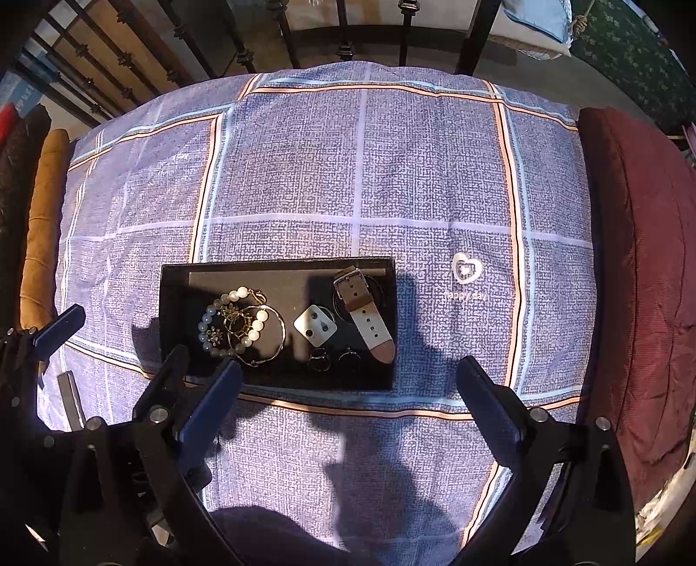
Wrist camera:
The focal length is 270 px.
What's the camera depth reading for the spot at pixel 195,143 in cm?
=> 23.7 centimeters
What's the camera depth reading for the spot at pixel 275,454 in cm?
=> 21.1 centimeters
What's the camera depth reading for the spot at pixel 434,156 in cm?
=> 22.5 centimeters
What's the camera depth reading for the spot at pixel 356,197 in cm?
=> 23.3 centimeters
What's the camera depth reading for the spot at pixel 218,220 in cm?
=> 24.1 centimeters
